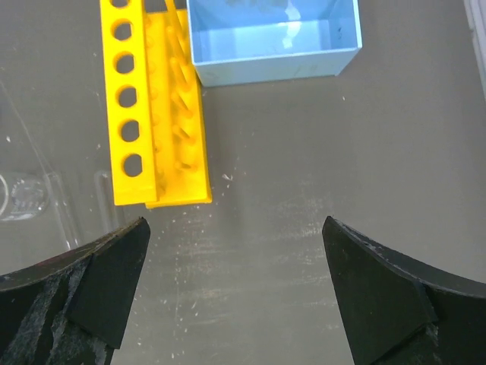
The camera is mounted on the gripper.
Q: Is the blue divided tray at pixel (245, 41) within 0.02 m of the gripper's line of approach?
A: no
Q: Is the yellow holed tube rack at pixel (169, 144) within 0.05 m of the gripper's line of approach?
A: no
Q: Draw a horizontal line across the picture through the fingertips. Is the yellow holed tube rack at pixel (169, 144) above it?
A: yes
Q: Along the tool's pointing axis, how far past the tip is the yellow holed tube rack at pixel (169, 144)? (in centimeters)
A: 17
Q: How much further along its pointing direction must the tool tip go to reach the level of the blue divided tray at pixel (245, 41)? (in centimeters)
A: 29
